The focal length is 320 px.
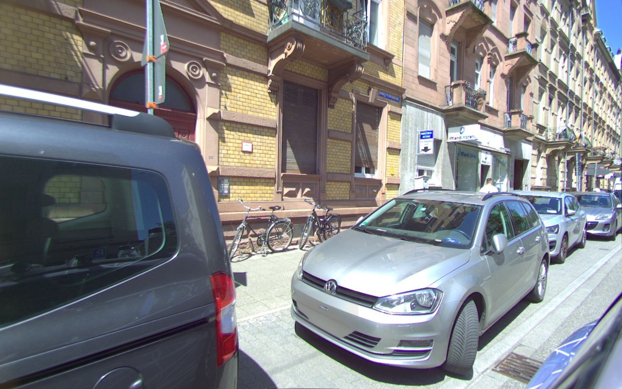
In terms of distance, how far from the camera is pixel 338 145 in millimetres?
8467

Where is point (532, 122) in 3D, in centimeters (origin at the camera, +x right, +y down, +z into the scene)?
(1310, -382, 1864)

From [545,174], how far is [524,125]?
6.28m

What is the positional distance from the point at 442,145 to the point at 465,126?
99 cm

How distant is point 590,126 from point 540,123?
1627 centimetres

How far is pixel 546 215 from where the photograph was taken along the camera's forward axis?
6.53 m

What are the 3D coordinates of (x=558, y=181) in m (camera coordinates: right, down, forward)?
(17.55, -0.64, 22.47)

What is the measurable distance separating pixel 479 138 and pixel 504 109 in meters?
3.44

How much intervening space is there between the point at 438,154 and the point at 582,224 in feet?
15.5

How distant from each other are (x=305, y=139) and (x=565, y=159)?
24.9 metres

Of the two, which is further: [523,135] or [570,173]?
[570,173]

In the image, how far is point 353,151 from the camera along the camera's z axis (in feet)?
29.8

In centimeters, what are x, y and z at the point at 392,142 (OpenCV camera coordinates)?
(264, -144, 989)

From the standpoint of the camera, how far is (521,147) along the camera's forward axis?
17307mm

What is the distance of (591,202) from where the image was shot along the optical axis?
33.8 feet

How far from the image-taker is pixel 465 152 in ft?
46.0

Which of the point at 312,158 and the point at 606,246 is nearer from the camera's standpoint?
the point at 312,158

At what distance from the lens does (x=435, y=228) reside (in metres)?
4.95

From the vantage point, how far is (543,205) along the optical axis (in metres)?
8.71

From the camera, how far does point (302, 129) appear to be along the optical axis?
783cm

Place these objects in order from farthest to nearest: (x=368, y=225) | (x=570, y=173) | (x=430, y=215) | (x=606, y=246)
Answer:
1. (x=570, y=173)
2. (x=606, y=246)
3. (x=430, y=215)
4. (x=368, y=225)

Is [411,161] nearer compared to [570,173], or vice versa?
[411,161]

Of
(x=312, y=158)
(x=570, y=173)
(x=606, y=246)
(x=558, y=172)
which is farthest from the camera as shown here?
(x=570, y=173)
